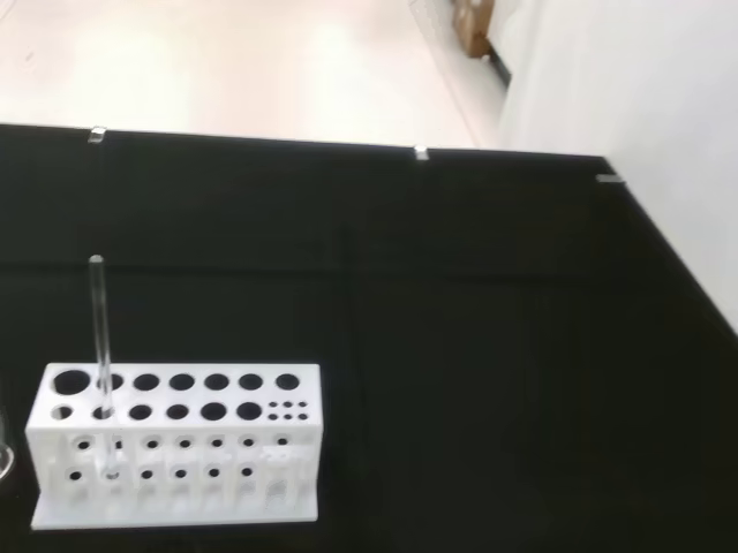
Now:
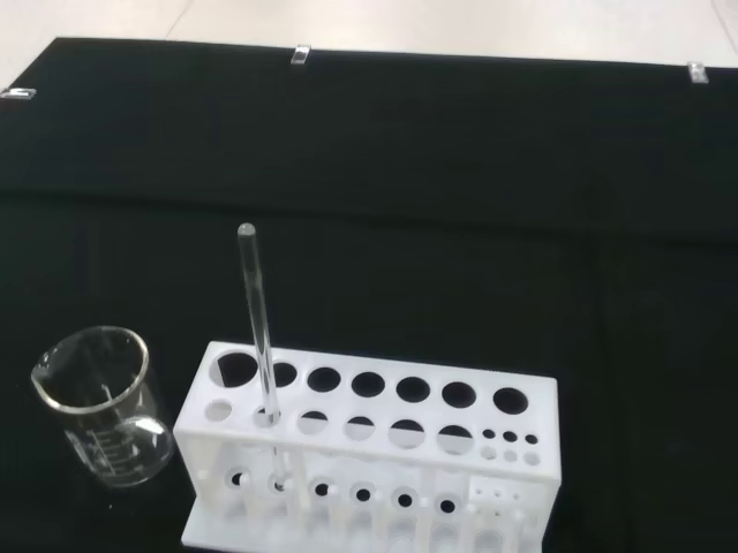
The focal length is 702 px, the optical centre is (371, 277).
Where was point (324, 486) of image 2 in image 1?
[149, 472]
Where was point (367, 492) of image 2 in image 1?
[184, 471]
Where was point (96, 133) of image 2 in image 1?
out of view
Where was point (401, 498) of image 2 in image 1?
[212, 471]
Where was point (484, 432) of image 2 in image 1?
[270, 404]
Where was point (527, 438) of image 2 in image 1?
[299, 404]
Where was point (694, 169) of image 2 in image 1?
[418, 223]
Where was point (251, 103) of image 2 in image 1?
[55, 176]
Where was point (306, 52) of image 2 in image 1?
[102, 132]
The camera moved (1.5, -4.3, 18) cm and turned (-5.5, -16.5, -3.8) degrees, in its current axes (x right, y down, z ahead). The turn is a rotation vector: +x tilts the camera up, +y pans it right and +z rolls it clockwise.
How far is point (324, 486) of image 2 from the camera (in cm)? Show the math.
Same point in image 1: (149, 472)
Lens distortion: small
Corrected for the turn = (149, 472) rotated by (5.5, 16.5, 3.8) degrees = (351, 386)
Disparity in y = 386 - 486 = -100 px
Pixels from centre = 386 - 277 = 109 px
Depth = (focal length × move down - pixels from centre × move ahead) / disparity = (702 × (-4.3) - 109 × 18) / (-100) = (-3018.6 - 1962) / (-100) = -4980.6 / (-100) = 49.8 cm
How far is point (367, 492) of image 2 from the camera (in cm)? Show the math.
Same point in image 1: (184, 471)
Lens distortion: small
Corrected for the turn = (184, 471) rotated by (5.5, 16.5, 3.8) degrees = (383, 389)
Disparity in y = 389 - 492 = -103 px
Pixels from centre = 389 - 277 = 112 px
Depth = (focal length × move down - pixels from centre × move ahead) / disparity = (702 × (-4.3) - 112 × 18) / (-103) = (-3018.6 - 2016) / (-103) = -5034.6 / (-103) = 48.9 cm
